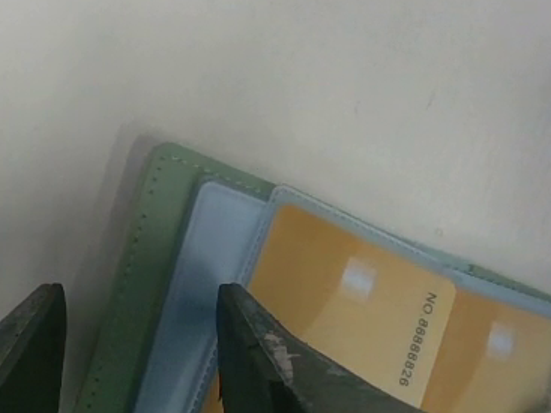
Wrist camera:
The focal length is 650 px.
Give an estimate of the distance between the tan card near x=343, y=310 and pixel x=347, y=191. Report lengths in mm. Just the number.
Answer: 35
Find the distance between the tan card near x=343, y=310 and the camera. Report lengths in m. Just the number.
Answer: 0.168
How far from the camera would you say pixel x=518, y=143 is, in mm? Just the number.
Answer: 217
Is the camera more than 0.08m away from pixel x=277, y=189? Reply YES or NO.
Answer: YES
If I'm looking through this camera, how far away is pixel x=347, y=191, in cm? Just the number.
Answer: 18.5
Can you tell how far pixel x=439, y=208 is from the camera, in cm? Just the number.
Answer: 20.1
